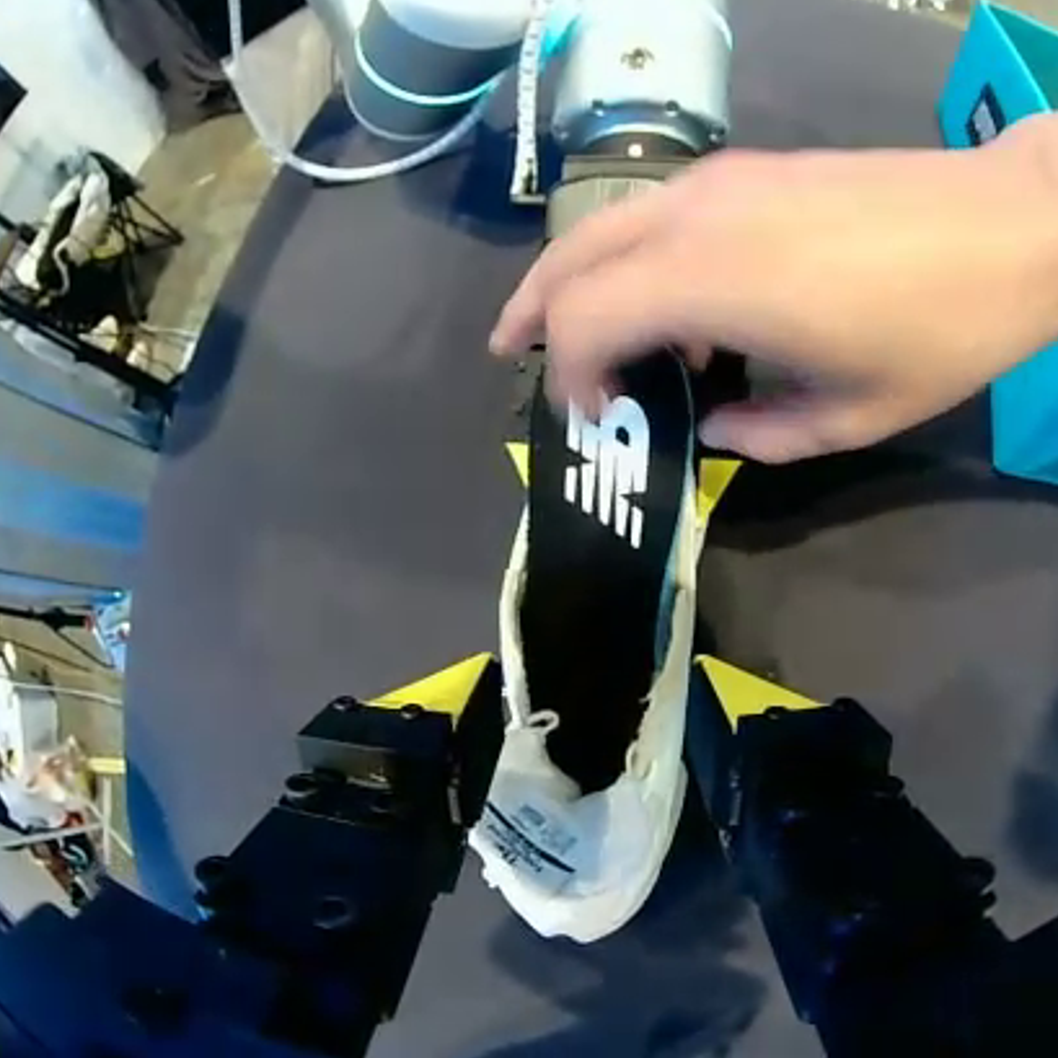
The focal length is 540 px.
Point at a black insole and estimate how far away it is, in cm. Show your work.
Position in the image: (604, 510)
Endpoints: (528, 567), (665, 574)
Size in pixels = √((665 − 528)² + (574 − 567)²) = 137 px
Physical size ≈ 5.3 cm
Distance from the camera = focal length × physical size / size in pixels = 540 × 5.3 / 137 = 20.9 cm
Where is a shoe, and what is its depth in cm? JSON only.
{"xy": [604, 748], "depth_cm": 19.5}
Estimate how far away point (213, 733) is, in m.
0.301
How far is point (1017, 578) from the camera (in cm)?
26.8
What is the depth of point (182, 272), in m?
1.485
